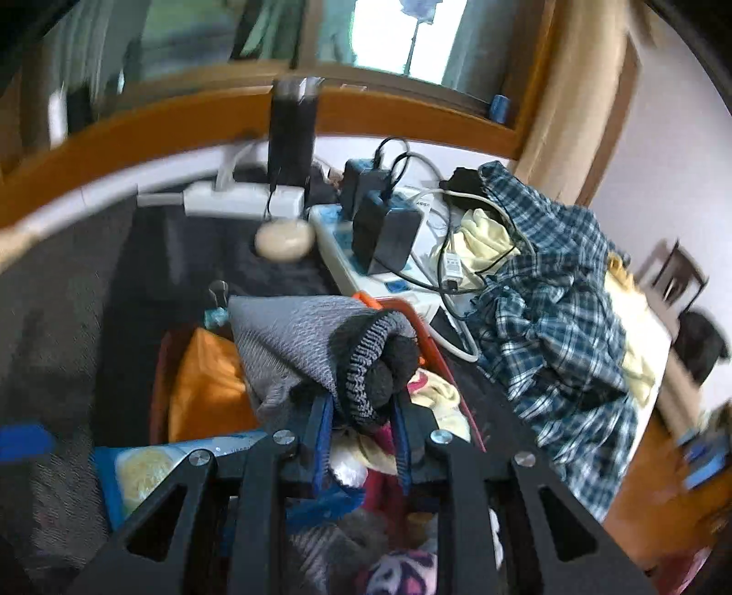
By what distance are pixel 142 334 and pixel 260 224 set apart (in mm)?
205

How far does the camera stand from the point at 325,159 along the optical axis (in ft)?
1.86

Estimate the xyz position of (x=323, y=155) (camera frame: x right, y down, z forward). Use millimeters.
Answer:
(-82, -352, 559)

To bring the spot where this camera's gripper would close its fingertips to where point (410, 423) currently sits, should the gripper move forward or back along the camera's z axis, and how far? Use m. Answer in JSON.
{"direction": "back", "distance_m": 0.043}

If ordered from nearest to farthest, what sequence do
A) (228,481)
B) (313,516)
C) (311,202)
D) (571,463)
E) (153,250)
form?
(228,481)
(313,516)
(571,463)
(153,250)
(311,202)

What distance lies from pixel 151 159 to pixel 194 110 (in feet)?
0.41

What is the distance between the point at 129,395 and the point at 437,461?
0.765 ft

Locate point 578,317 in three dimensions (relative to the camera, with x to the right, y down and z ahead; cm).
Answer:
(28.9, 0.7, 28.9)

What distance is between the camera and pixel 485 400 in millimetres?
221

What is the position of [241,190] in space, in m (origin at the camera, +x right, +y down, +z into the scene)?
(-0.167, -0.173, 0.346)

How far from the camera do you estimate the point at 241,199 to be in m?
0.34

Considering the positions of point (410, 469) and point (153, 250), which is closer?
point (410, 469)

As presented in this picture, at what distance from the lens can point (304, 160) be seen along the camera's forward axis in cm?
35.4

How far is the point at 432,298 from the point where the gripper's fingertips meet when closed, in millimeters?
143

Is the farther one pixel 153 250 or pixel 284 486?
pixel 153 250

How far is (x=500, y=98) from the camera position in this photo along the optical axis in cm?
65.5

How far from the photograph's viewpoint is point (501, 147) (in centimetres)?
76.3

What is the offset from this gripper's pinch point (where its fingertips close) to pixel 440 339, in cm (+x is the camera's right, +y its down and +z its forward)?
(7.2, -1.2, 11.6)

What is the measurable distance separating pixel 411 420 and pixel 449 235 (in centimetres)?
41.9

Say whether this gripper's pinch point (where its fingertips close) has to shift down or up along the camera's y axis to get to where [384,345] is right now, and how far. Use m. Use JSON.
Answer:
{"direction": "up", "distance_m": 0.025}

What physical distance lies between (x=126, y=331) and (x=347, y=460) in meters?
0.24

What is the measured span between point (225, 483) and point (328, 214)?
0.988ft

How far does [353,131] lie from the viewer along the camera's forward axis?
0.54 meters

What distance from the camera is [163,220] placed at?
0.32 m

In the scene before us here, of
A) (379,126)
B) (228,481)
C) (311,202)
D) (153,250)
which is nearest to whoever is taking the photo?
(228,481)

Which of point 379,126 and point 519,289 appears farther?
point 379,126

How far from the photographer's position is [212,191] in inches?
13.36
